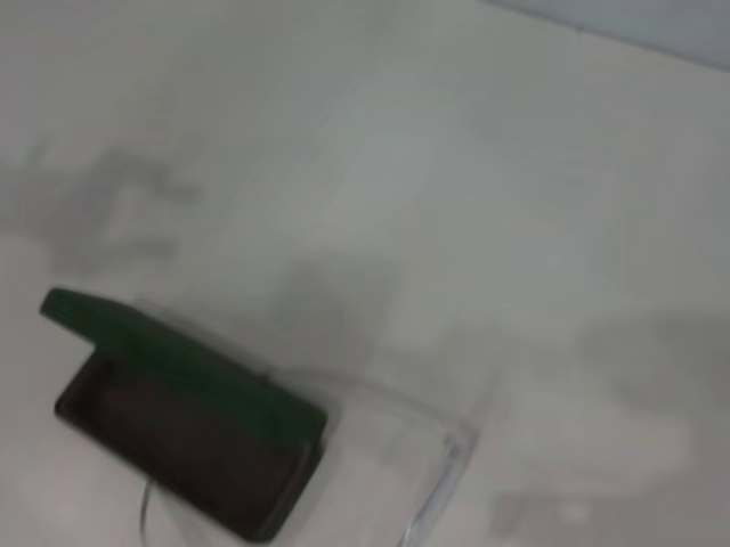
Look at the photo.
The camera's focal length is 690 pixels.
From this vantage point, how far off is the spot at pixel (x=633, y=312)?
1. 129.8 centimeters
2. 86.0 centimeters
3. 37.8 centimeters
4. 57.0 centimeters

3.

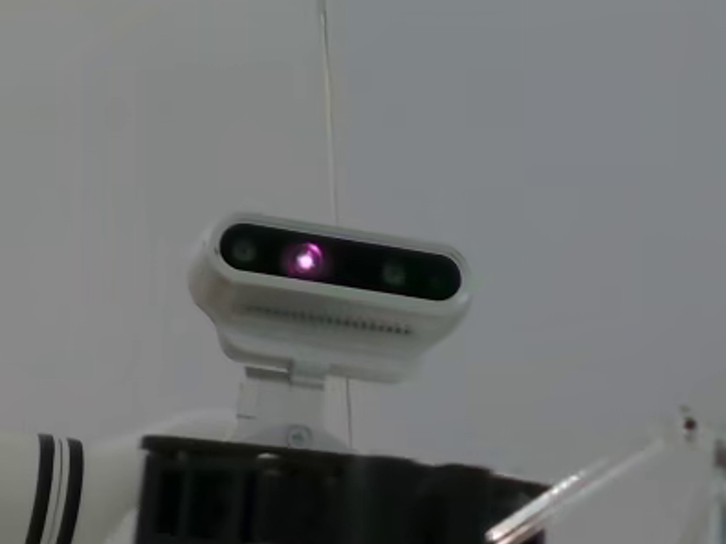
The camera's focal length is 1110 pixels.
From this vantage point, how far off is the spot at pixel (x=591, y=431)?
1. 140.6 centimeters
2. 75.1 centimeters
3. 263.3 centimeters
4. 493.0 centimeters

2.

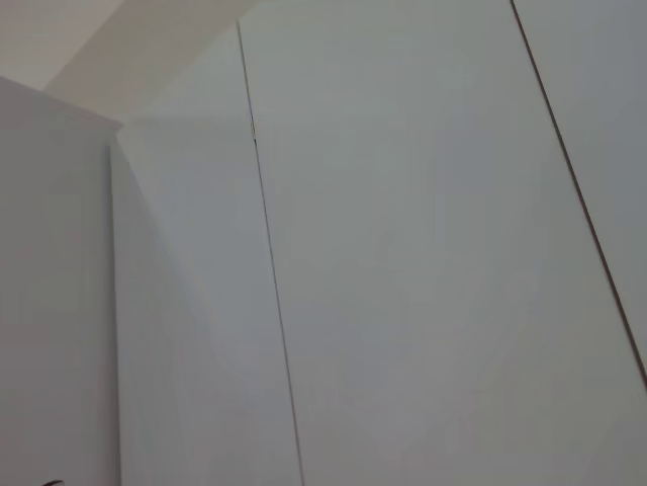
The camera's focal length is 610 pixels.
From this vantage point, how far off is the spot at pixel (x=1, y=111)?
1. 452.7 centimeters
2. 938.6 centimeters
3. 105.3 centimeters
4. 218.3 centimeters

3.

